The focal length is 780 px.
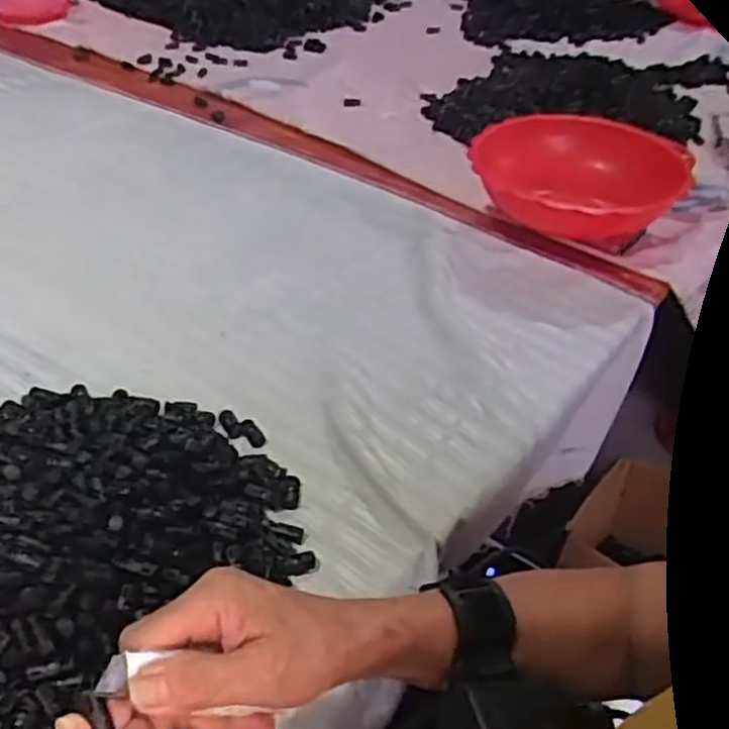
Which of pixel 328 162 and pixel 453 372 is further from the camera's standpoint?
pixel 328 162

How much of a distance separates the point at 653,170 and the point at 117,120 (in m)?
0.754

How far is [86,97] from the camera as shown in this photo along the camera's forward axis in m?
1.220

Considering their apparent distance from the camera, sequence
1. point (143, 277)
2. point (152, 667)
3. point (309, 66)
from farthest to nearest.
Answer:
point (309, 66) → point (143, 277) → point (152, 667)

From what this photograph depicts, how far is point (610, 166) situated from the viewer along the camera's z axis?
0.947m

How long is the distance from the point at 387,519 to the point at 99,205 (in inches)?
22.76

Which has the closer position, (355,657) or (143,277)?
(355,657)

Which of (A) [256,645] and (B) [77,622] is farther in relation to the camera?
(B) [77,622]

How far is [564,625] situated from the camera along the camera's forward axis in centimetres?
43.4

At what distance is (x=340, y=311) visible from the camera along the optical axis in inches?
30.73

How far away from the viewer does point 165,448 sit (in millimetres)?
578

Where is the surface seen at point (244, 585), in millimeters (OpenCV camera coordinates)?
(-55, 101, 356)

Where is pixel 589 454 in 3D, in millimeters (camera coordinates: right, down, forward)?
(240, 97, 831)

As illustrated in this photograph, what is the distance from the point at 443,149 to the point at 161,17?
79.1 cm

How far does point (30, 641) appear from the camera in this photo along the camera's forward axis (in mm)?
463

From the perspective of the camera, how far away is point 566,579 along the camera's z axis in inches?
18.08

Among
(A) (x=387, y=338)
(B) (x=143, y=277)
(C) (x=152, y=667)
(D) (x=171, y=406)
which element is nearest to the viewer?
(C) (x=152, y=667)

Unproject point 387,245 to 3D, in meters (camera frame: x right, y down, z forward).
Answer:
(0.026, -0.136, 0.893)

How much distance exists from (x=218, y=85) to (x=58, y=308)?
66.3 centimetres

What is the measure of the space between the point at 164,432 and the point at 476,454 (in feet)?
0.828

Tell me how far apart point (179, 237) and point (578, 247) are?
0.454 m

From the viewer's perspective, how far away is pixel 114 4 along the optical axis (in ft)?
5.277

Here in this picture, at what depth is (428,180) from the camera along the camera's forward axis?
41.04 inches
